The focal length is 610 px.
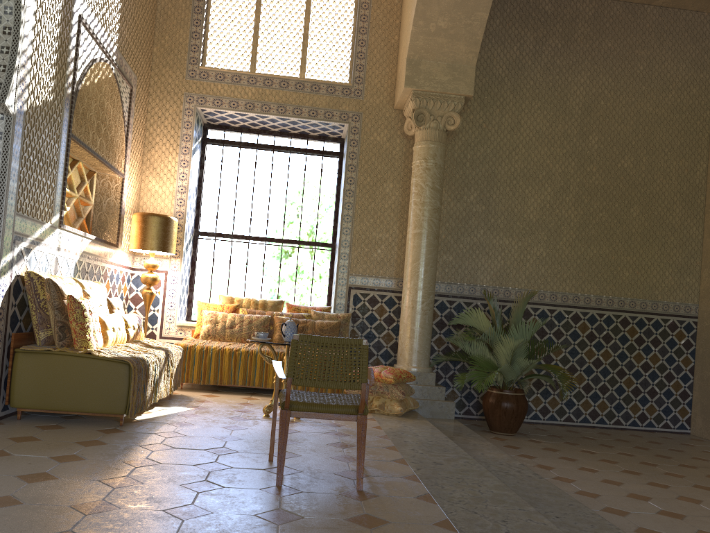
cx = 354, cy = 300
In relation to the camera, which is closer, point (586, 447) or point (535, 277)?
point (586, 447)

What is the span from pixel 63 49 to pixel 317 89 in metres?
5.11

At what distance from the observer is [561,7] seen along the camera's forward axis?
39.1 ft

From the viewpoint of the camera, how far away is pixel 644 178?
12.0 meters

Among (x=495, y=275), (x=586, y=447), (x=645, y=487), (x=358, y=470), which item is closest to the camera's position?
(x=358, y=470)

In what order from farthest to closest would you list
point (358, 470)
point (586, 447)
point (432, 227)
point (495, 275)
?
point (495, 275), point (432, 227), point (586, 447), point (358, 470)

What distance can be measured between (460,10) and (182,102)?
514 cm

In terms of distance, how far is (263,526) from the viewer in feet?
12.8

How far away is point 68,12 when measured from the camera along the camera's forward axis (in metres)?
7.31

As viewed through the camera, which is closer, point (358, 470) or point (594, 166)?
point (358, 470)

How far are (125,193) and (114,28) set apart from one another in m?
2.54

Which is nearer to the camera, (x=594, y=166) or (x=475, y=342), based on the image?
(x=475, y=342)

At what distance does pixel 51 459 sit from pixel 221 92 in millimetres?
8037

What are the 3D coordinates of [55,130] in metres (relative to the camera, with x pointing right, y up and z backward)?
(-3.52, 2.00, -7.21)

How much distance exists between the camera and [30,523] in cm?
363

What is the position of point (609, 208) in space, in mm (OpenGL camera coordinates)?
(4951, 1791, -11929)

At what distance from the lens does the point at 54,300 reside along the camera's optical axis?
6666 millimetres

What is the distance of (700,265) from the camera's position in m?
12.1

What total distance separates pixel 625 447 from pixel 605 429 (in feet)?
6.37

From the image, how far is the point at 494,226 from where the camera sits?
11712 millimetres

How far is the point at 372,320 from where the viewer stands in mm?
11458

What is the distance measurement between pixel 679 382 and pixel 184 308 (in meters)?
9.73

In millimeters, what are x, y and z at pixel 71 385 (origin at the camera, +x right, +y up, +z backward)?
(-2983, -891, -6466)
